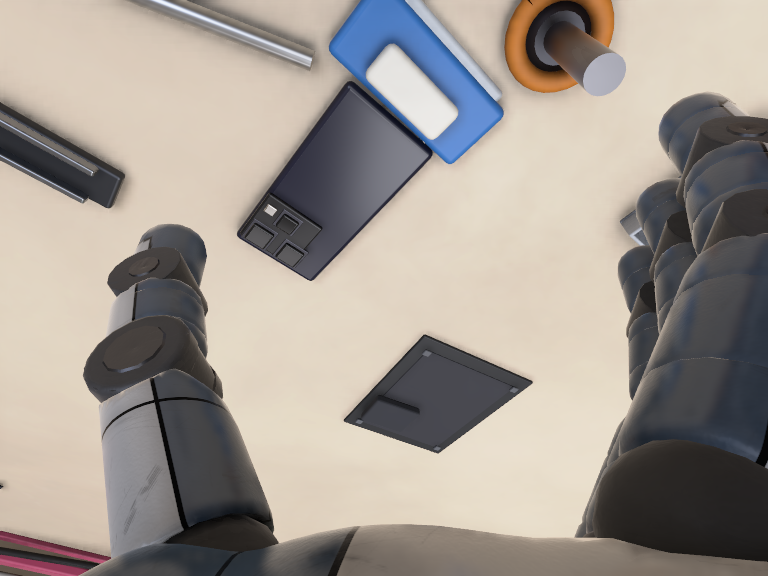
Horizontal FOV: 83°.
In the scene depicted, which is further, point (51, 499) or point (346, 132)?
point (51, 499)

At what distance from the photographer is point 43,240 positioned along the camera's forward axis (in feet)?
1.21

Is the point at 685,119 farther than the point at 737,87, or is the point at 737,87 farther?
the point at 737,87

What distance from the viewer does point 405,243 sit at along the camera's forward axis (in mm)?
356

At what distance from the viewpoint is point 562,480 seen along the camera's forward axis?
24.02 inches

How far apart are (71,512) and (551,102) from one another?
95.1 cm

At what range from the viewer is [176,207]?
34.2cm

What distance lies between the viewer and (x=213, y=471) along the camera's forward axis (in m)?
0.07

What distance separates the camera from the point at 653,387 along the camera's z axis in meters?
0.05

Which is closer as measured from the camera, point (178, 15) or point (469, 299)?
point (178, 15)

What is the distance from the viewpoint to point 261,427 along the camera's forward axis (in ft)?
1.80

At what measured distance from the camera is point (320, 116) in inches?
11.45

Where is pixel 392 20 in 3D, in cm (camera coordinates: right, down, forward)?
(0.5, -15.1, 24.5)

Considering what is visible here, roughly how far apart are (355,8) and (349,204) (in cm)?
12.5

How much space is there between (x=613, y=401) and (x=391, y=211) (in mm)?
347

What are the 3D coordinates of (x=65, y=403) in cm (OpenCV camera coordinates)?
(-38.9, 14.1, 52.9)

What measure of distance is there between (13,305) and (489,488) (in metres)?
0.62

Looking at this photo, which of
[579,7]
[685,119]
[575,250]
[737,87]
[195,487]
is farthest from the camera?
[575,250]

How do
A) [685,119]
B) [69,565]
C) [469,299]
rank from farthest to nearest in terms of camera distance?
[69,565]
[469,299]
[685,119]

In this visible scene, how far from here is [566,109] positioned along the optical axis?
282 millimetres

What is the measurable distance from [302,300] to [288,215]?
0.10 metres

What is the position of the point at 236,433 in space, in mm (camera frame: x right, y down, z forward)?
(-28, 28, 82)

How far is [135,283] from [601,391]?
48.6 cm
